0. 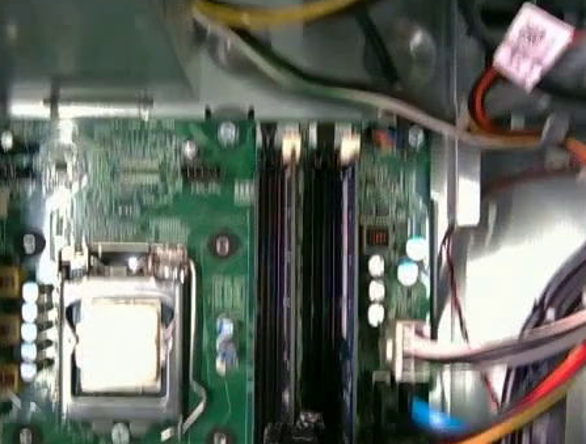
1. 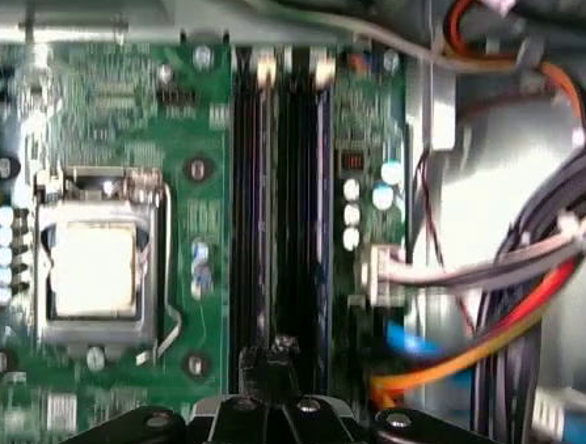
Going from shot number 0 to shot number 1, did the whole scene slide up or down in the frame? Up
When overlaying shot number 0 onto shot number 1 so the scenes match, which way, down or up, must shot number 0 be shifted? Up
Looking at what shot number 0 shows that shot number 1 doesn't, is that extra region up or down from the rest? Up
